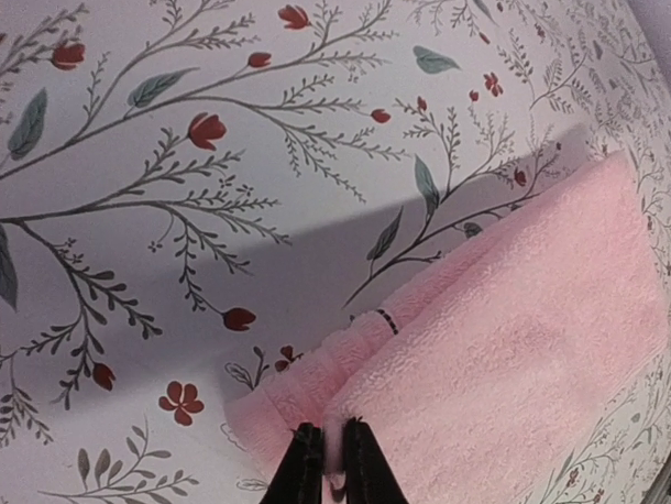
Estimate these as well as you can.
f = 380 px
**Estimate the true distance between the surface at [510, 449] and the surface at [106, 6]. Use meters. A rough figure will do.**
about 0.29 metres

**I want to know how far the surface at [106, 6] is from the camera. Use meters. A rough figure will do.**
about 0.12 metres

**Checking: how far is the surface at [449, 53] from my camera right now (meters)? A rough figure will do.**
about 0.19 metres

**the camera and the surface at [585, 9] more than 0.2 metres apart? True or false?**
true

**Can you tell how far the surface at [510, 449] is from the camera (meters)? A rough figure will do.**
about 0.16 metres

**Compute the norm of the vector from the surface at [585, 9] to the surface at [416, 204]. Use meters. A rough figure will do.**
about 0.37 metres

**what's the real distance the surface at [443, 231] to the surface at [149, 170]
Use meters. A rough figure will do.**
about 0.13 metres

**what is distance of the surface at [149, 170] to the camera
Use meters. A rough figure will do.**
about 0.13 metres

